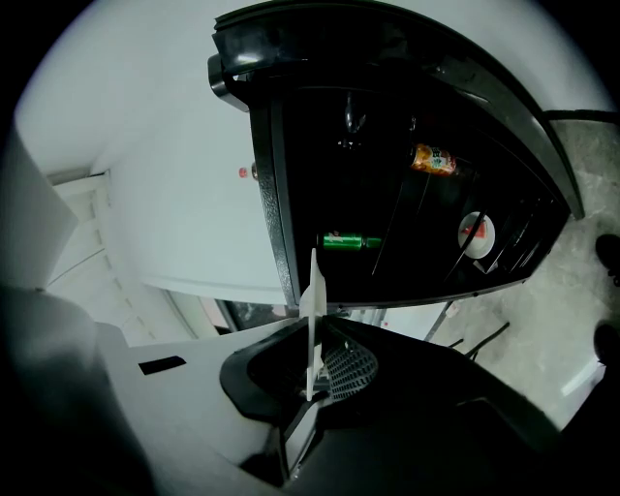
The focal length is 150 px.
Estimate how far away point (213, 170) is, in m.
0.437
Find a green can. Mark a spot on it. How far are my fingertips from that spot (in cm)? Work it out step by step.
Where the fingertips would meet: at (307, 315), depth ≈ 10.7 cm
Green can: at (345, 241), depth ≈ 34.7 cm
Forward = object depth - fingertip depth = 34.7 - 10.7 = 24.0 cm
Right of the fingertips ≈ 7.7 cm
Down from the fingertips ≈ -6.6 cm
Distance = √(forward² + right² + down²) = √(24.0² + 7.7² + (-6.6)²) = 26.1 cm
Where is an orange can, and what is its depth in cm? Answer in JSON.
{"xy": [433, 161], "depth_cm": 22.9}
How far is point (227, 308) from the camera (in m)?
1.183
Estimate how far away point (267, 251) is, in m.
0.620
